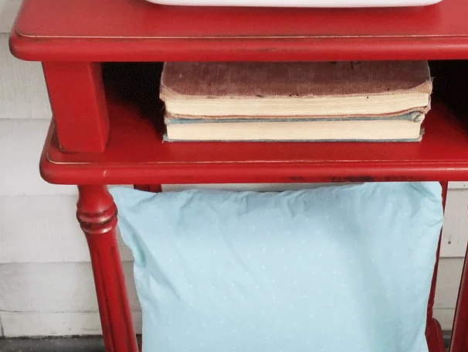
Prompt: What distance separates the red painted side table from the camera? A rough figure will do.
Response: 1.1 m

Prompt: What distance separates the red wooden table foot at x=467, y=340 from the camera? A rough figure will do.
Response: 1.3 m

Prompt: What distance separates the worn book cover at x=296, y=88 from the camera? A rough figure will do.
Response: 1.1 m

Prompt: What distance separates the light blue pillow from the camera? A rough figure will do.
Response: 1.4 m

